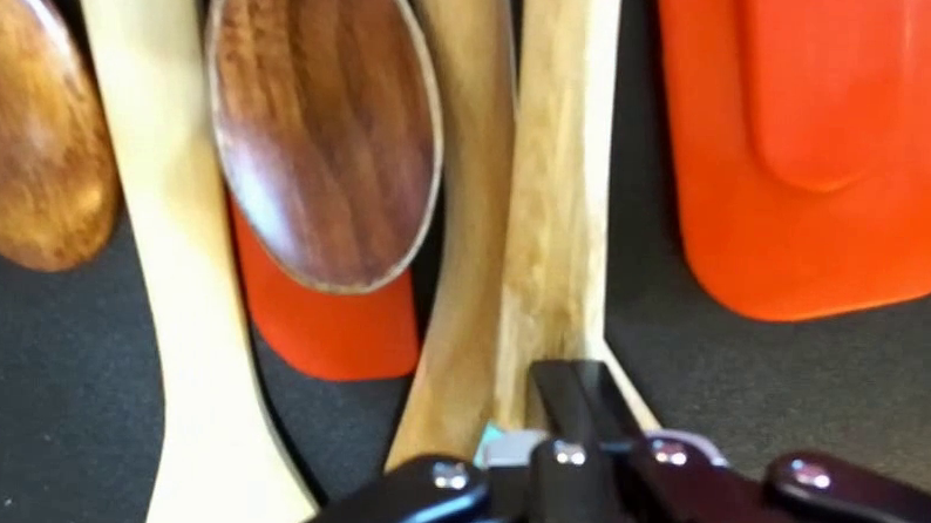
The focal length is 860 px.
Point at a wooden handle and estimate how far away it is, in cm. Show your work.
Position in the image: (559, 162)
Edges: (513, 168), (608, 175)
Size in pixels = sqrt((608 - 513)**2 + (175 - 168)**2) = 95 px
Actual size ~ 1.6 cm
Depth = focal length * actual size / size in pixels = 860 * 1.6 / 95 = 14.5 cm
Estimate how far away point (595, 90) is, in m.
0.143
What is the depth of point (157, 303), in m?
0.192
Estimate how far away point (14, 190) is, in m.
0.173
